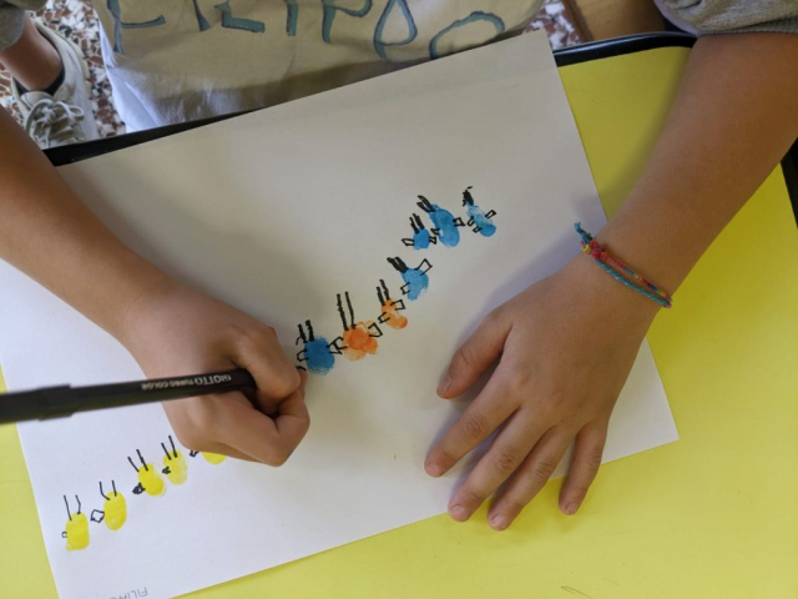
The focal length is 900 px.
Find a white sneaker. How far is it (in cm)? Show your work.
Pixel: (62, 104)
Opposite edges: (55, 146), (65, 38)
Span in pixels = √((65 − 55)² + (146 − 38)²) = 108 px
Real span ≈ 8.0 cm
Depth = focal length × real span / span in pixels = 900 × 8.0 / 108 = 66.7 cm
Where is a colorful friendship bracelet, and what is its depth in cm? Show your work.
Pixel: (610, 260)
Opposite edges: (574, 227), (668, 307)
Span in pixels = √((668 − 574)² + (307 − 227)²) = 123 px
Real span ≈ 6.2 cm
Depth = focal length × real span / span in pixels = 900 × 6.2 / 123 = 45.4 cm
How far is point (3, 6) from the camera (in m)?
0.407
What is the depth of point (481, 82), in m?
0.475
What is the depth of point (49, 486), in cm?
44.3
